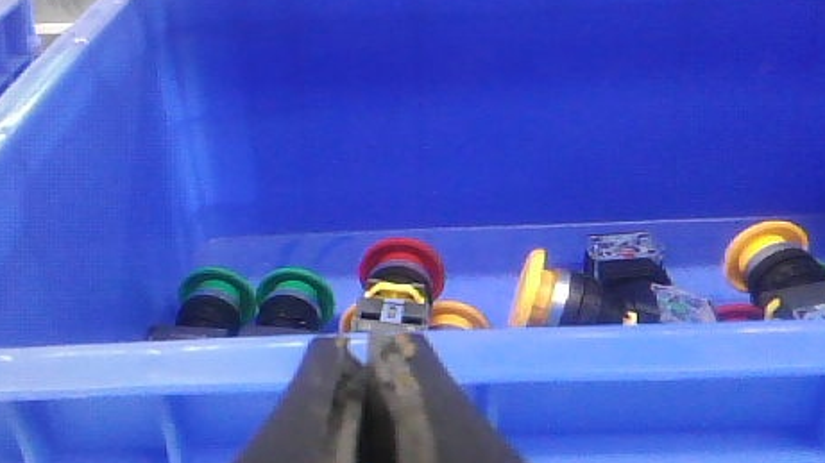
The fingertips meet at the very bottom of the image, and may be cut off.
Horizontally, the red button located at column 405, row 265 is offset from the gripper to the right.
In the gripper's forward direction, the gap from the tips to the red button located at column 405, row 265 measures 24cm.
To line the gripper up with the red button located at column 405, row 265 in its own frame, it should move 2cm to the right and 8cm down.
